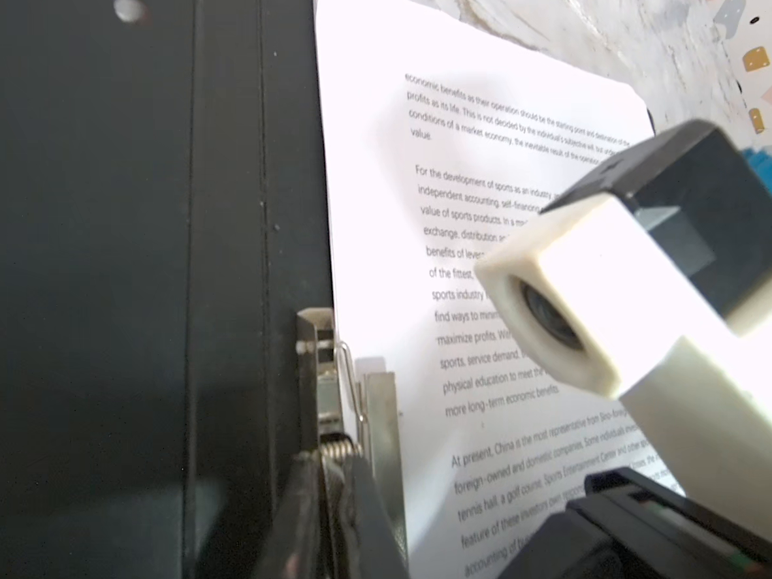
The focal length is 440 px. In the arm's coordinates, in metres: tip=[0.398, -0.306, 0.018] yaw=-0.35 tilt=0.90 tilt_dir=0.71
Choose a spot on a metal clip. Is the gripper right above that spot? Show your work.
Metal clip: pixel (328, 369)
Where the gripper would land: (309, 484)
Offset right in the picture ~ 0.003 m
Offset up in the picture ~ 0.023 m
Picture right, in the arm's axes = (cos(yaw), sin(yaw)) = (cos(-0.35), sin(-0.35)) = (0.939, -0.343)
Picture up, in the arm's axes = (-sin(yaw), cos(yaw)) = (0.343, 0.939)
Move = offset right * picture right + offset up * picture up = 0.003 * (0.939, -0.343) + 0.023 * (0.343, 0.939) = (0.011, 0.021) m
New position = tip + move = (0.398, -0.306) + (0.011, 0.021) = (0.409, -0.285) m
Length of the move = sqrt(0.011**2 + 0.021**2) = 0.024 m
Lined up (within 0.02 m)? 0.024 >= 0.02, so no
